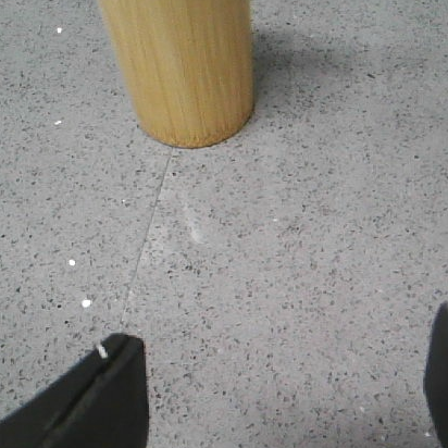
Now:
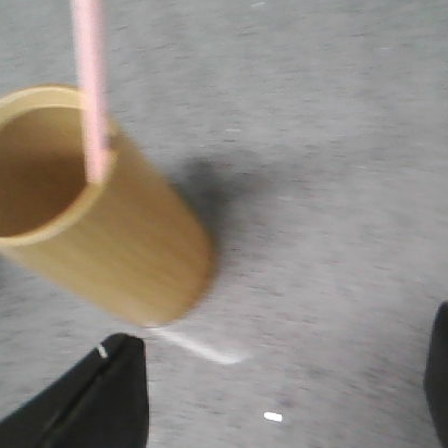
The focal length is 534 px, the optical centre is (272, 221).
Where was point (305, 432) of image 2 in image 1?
[313, 254]
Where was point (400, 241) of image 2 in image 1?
[429, 132]
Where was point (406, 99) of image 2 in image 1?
out of view
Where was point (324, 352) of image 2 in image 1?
[343, 199]
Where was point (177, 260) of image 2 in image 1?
[240, 75]
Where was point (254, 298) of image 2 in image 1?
[288, 146]
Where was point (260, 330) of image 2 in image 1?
[288, 171]
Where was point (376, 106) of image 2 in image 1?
[430, 29]
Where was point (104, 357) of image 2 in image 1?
on the gripper
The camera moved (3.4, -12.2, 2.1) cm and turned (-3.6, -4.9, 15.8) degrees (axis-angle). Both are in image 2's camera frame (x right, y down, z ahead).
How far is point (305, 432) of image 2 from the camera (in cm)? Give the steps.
Same point in image 1: (313, 254)
Lens distortion: small
With the camera's turn undone = (313, 254) rotated by (3.6, 4.9, -15.8) degrees = (362, 202)
Parallax in y = 202 - 432 = -230 px
Pixels from centre = 202 - 221 = -19 px
Depth = (focal length · move down - pixels from centre · move ahead) / parallax = (534 · (-12.2) - (-19) · 2.1) / (-230) = (-6514.8 - (-39.9)) / (-230) = -6474.9 / (-230) = 28.2 cm
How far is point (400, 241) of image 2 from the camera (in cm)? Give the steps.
Same point in image 1: (429, 132)
Lens distortion: small
With the camera's turn undone = (429, 132) rotated by (3.6, 4.9, -15.8) degrees = (446, 47)
Parallax in y = 47 - 241 = -194 px
Pixels from centre = 47 - 221 = -174 px
Depth = (focal length · move down - pixels from centre · move ahead) / parallax = (534 · (-12.2) - (-174) · 2.1) / (-194) = (-6514.8 - (-365.4)) / (-194) = -6149.4 / (-194) = 31.7 cm
